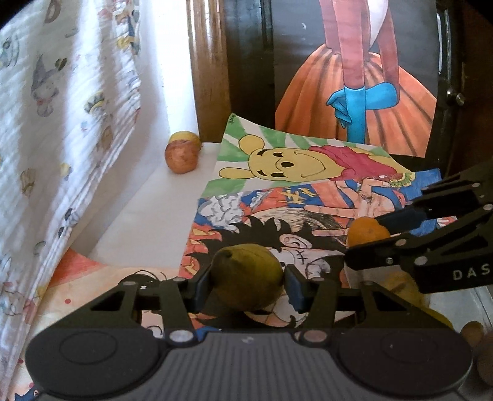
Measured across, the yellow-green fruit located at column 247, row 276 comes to two inches.
